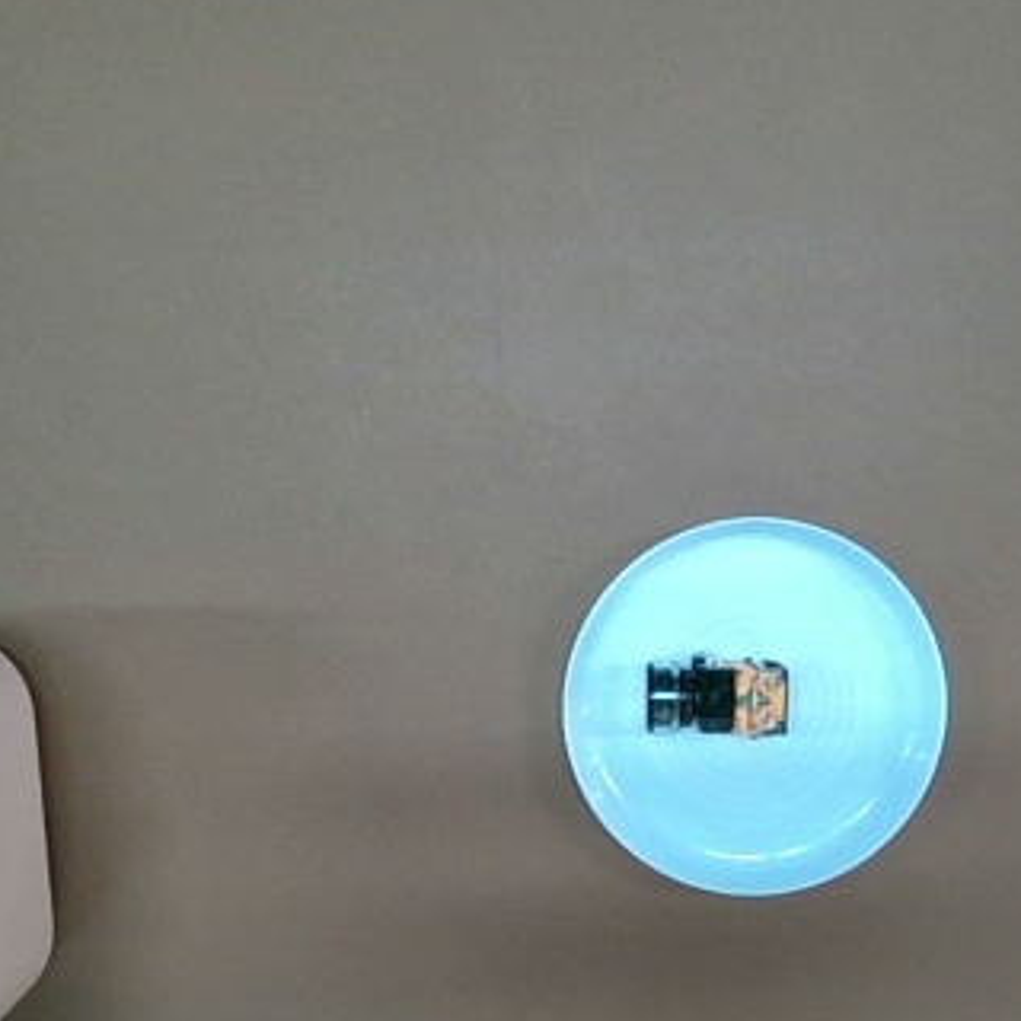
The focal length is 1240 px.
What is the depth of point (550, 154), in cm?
57.5
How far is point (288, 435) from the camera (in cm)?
59.5
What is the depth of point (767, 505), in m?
0.597
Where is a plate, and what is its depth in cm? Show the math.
Position in the image: (719, 812)
Endpoints: (563, 706), (946, 706)
Size in pixels = 946 - 563 = 383 px
True size: about 18.4 cm
Distance from the camera = focal length * true size / size in pixels = 1240 * 18.4 / 383 = 59.6 cm
